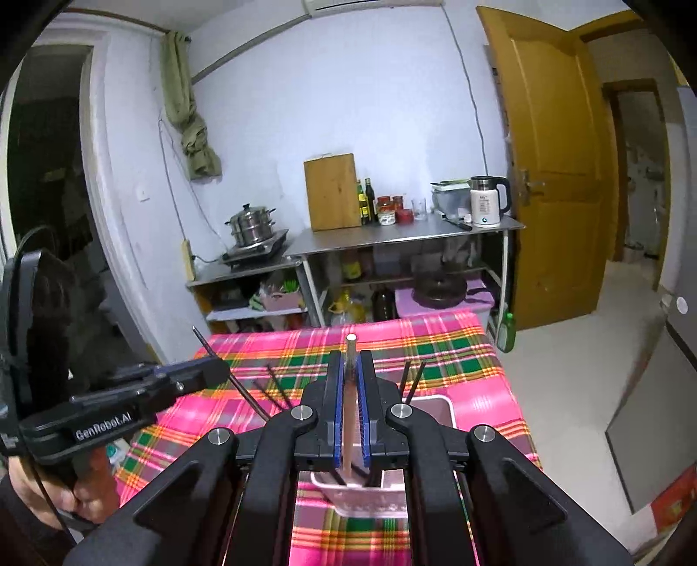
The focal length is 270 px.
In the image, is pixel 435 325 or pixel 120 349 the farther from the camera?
pixel 120 349

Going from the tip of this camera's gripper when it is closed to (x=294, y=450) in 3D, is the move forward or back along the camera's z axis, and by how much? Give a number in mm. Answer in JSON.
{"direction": "back", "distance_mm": 64}

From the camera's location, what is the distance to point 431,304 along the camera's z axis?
135.2 cm

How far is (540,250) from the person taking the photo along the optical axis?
1202 mm

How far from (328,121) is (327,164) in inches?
11.15

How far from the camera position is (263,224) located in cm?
140.5

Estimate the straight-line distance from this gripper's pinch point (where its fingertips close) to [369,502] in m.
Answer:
0.230

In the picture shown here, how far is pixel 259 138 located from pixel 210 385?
1723 mm

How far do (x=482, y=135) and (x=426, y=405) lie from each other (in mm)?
1663

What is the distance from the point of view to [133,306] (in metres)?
1.110

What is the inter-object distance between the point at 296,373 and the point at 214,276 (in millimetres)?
1066

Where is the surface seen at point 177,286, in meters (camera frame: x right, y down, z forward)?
(-0.960, -0.037, 1.304)

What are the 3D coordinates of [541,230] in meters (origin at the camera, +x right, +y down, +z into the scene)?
(1.059, -0.337, 1.154)

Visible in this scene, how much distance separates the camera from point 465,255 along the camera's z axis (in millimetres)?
1498

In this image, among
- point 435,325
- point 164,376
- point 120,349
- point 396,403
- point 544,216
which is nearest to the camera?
point 396,403

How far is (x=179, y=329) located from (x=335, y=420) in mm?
1573

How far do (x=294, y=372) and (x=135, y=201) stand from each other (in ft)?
4.063

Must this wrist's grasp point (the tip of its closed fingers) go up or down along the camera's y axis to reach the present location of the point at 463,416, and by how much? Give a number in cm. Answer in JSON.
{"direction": "down", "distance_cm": 16.2}

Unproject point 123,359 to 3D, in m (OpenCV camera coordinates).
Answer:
(-2.205, 0.658, 1.897)

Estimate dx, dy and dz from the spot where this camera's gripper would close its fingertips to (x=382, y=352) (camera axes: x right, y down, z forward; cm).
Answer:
(7.5, 9.3, 43.5)

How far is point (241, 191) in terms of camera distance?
1602mm

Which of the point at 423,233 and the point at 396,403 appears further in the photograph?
the point at 423,233

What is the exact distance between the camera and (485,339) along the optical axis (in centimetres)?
51.9

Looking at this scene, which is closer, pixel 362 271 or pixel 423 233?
pixel 423 233

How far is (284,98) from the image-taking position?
1311mm

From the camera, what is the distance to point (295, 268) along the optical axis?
1321 mm

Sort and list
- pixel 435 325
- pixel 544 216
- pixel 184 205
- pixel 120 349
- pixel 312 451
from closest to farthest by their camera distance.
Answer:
1. pixel 312 451
2. pixel 435 325
3. pixel 544 216
4. pixel 184 205
5. pixel 120 349
